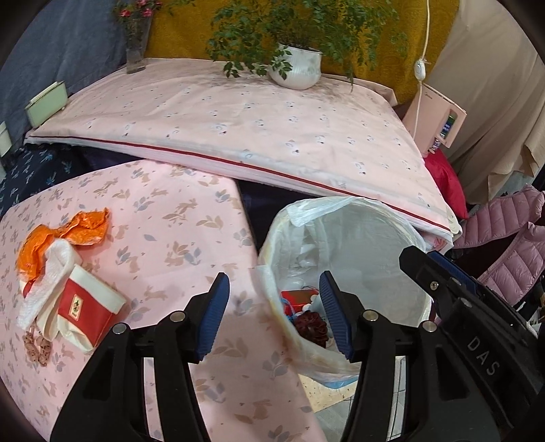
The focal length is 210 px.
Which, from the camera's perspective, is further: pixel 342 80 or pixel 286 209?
pixel 342 80

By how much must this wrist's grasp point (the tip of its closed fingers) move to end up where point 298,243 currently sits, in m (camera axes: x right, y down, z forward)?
(0.041, 0.002, 0.202)

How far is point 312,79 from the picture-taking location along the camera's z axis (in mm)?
510

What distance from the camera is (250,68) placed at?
481 mm

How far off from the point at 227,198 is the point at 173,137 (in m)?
0.143

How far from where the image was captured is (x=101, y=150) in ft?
1.025

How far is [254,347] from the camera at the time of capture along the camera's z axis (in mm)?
180

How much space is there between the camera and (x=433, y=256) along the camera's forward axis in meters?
0.127

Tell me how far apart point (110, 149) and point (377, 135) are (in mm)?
605

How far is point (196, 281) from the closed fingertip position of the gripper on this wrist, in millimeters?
122

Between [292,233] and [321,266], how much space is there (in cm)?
17.4

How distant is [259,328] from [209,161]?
243 millimetres

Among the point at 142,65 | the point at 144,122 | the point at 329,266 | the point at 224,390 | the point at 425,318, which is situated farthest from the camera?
the point at 142,65

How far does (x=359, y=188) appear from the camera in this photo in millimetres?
297

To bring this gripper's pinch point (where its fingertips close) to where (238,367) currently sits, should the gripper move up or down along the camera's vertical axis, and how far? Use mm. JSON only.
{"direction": "down", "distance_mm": 108}

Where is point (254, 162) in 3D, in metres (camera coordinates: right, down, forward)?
(-0.027, -0.085, 0.297)

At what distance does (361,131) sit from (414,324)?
0.423 meters

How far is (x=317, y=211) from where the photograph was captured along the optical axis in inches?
11.20

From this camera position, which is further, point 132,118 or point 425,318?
point 132,118

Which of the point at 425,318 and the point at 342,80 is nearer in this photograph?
the point at 425,318

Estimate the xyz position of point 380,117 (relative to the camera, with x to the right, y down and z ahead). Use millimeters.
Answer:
(330, -320, 530)

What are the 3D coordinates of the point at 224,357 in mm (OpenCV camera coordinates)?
(-48, 134, 170)

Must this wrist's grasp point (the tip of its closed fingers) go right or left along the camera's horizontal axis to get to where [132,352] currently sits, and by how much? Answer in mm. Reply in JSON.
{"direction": "left", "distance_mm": 55}

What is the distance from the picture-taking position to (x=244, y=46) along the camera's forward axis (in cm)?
39.0

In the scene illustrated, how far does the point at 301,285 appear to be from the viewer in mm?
450

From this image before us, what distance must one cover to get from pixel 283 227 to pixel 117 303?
214 mm

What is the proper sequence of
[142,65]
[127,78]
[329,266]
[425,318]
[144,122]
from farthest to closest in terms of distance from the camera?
1. [142,65]
2. [127,78]
3. [329,266]
4. [144,122]
5. [425,318]
